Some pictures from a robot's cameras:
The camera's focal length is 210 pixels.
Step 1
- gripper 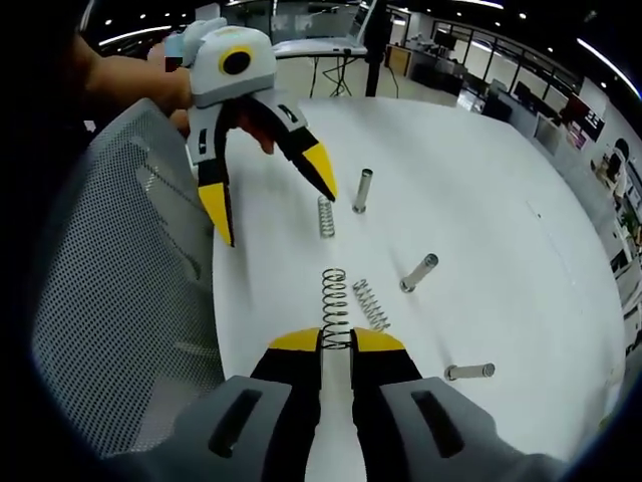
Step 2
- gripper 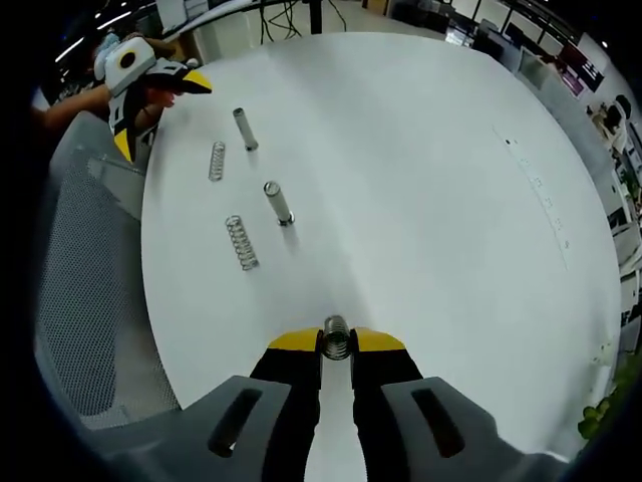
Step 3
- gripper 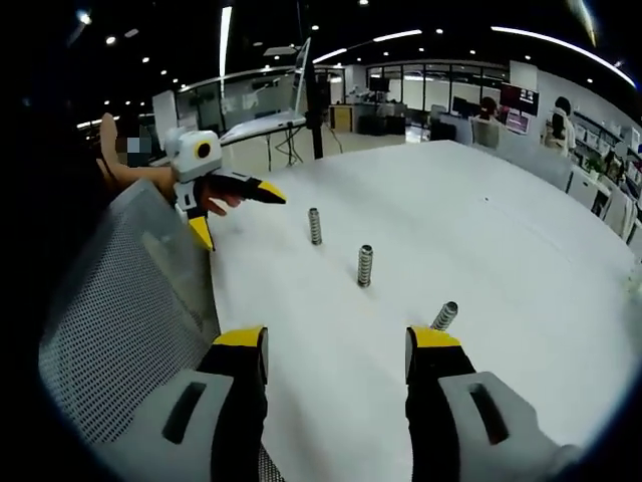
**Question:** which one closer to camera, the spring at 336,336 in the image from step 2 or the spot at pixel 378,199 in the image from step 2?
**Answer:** the spring at 336,336 in the image from step 2

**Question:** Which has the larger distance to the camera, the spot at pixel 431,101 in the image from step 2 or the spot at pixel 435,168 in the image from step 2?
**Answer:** the spot at pixel 431,101 in the image from step 2

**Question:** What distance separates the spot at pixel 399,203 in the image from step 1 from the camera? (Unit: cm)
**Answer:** 26.9 cm

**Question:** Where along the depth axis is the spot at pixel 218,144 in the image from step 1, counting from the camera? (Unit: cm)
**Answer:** 15.0 cm

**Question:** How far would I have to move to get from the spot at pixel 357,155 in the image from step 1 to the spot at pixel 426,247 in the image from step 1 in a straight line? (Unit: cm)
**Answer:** 18.6 cm

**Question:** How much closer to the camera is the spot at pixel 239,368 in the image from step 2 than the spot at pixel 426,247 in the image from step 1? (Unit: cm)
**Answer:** 8.2 cm

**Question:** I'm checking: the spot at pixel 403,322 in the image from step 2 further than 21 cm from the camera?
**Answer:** nope

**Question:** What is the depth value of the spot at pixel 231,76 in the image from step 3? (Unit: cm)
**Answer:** 404.7 cm

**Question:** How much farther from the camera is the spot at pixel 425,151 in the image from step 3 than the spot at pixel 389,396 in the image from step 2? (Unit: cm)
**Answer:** 73.3 cm

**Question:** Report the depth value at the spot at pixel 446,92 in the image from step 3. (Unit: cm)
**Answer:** 381.4 cm

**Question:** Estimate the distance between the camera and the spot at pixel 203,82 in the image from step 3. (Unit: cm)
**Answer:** 384.1 cm

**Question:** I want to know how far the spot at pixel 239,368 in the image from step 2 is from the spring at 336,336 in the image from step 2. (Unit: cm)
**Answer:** 11.2 cm

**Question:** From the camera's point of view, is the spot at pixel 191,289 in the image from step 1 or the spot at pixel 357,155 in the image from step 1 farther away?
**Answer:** the spot at pixel 357,155 in the image from step 1

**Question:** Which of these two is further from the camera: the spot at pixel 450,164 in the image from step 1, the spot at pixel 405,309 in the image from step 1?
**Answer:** the spot at pixel 450,164 in the image from step 1

